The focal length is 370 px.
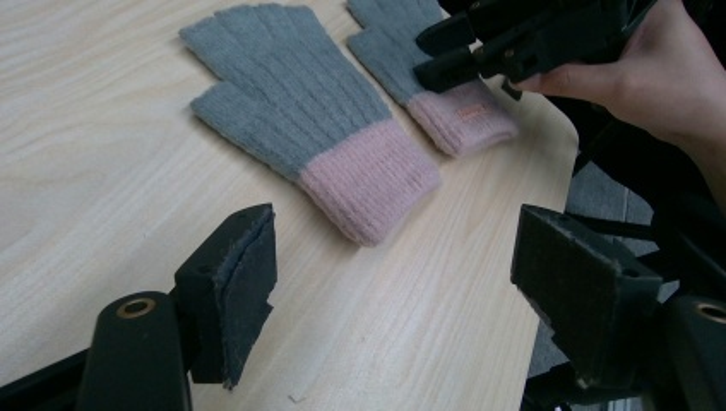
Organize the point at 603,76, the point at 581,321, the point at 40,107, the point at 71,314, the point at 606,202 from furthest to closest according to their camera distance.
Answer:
the point at 606,202 > the point at 603,76 > the point at 40,107 > the point at 71,314 > the point at 581,321

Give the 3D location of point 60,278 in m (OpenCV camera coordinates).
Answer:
(-0.113, 0.027, 0.137)

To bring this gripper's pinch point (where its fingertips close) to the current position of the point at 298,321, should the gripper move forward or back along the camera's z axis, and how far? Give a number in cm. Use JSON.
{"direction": "forward", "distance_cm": 5.4}

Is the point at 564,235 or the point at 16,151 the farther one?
the point at 16,151

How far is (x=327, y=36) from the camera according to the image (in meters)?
0.246

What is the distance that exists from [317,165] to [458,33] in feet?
0.531

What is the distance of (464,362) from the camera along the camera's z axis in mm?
194

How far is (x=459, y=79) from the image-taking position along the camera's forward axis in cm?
25.0

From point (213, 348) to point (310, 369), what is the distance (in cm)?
10.2

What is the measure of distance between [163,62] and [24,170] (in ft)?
0.273

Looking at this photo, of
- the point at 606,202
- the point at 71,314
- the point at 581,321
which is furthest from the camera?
the point at 606,202

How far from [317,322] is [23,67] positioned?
174 mm

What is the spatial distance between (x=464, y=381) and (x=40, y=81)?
0.804 ft

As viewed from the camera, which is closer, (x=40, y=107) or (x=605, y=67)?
(x=40, y=107)

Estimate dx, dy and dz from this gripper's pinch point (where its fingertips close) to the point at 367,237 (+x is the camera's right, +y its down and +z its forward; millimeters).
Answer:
(-8, 8, 65)

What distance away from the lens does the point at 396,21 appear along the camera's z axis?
0.284m

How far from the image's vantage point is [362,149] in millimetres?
203

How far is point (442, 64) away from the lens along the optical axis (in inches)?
9.66

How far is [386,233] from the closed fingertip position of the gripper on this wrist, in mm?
69

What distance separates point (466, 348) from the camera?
19.8 cm

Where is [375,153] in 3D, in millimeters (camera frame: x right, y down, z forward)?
(7, -29, 206)

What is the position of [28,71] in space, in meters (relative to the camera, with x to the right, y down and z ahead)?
(-0.149, -0.060, 0.165)

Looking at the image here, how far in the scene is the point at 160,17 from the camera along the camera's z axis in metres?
0.206

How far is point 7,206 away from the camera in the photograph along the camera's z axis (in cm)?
14.0

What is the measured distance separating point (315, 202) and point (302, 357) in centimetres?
7.2

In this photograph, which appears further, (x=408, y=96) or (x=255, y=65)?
(x=408, y=96)

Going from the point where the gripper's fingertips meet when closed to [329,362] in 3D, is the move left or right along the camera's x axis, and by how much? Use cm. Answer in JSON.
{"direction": "left", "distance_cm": 2.4}
